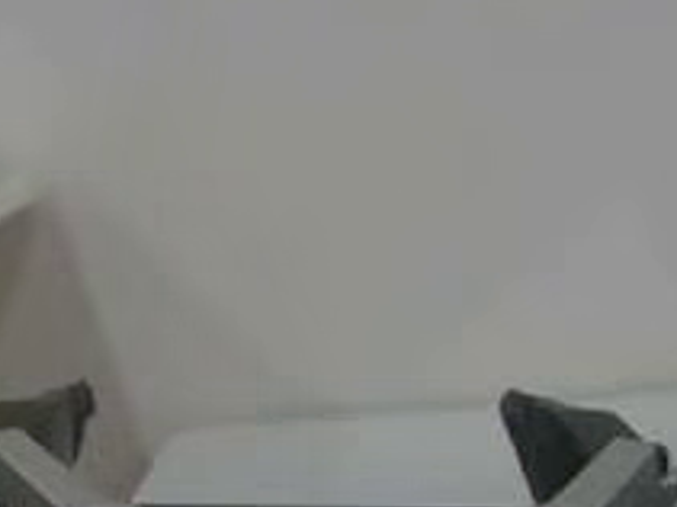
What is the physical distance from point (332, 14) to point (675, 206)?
0.273m

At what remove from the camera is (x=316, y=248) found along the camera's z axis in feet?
2.570

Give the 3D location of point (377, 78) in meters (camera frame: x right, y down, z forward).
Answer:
(0.026, -0.125, 0.748)

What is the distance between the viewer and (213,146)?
773 millimetres

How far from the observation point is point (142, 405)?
2.722 feet

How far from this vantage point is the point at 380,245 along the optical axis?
77.7 centimetres

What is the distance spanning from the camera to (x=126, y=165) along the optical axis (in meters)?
0.784

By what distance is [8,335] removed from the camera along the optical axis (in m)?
0.828

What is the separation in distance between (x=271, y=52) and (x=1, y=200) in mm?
219

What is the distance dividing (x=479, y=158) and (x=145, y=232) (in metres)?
0.254

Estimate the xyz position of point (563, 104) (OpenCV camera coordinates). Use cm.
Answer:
(15.4, -10.4, 73.8)

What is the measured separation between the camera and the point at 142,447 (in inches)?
33.01

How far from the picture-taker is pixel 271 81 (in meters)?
0.756

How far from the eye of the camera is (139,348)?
818 mm

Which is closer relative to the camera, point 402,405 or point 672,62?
point 672,62

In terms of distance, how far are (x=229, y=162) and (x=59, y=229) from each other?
146 mm

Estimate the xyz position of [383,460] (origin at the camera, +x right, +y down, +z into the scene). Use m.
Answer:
(0.028, 0.137, 0.729)

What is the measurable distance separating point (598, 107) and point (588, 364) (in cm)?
18.4

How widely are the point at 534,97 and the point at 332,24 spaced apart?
150mm
